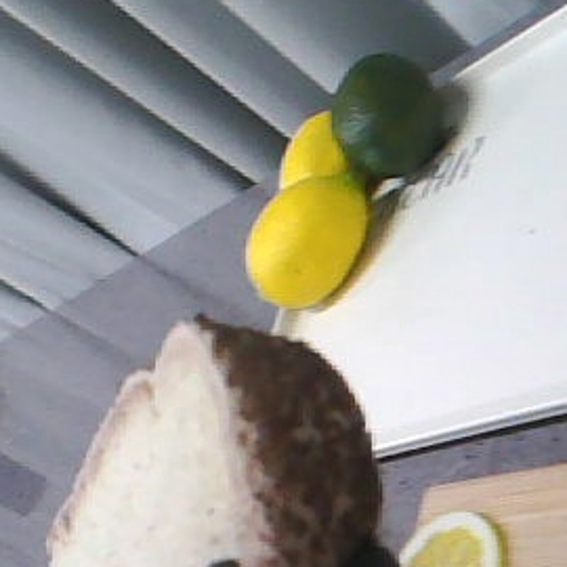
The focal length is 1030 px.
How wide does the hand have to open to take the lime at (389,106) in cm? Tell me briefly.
Around 6.4 cm, I'd say.
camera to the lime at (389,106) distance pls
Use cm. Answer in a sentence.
I'd say 59.0 cm.
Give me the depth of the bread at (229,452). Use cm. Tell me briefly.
Approximately 11.1 cm.
